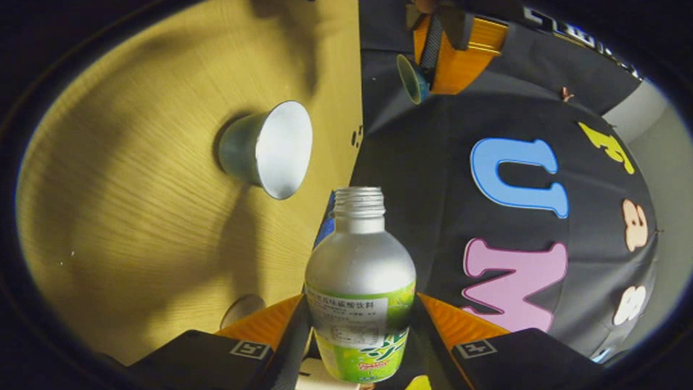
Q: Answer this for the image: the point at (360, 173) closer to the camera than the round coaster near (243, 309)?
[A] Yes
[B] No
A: B
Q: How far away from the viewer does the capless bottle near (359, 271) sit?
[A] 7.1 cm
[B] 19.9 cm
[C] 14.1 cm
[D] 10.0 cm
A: D
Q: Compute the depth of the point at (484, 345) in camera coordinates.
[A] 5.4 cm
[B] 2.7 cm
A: A
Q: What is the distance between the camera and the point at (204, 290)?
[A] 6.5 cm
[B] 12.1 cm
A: B
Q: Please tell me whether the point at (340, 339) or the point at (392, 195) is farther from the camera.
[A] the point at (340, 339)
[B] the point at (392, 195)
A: B
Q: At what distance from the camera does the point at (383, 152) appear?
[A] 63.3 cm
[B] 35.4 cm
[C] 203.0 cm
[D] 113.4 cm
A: A
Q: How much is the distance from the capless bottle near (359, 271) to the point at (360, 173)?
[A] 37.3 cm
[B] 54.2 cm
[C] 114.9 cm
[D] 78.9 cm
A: B
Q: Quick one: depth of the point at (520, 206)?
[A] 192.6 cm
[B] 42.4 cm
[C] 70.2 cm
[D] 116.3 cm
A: B
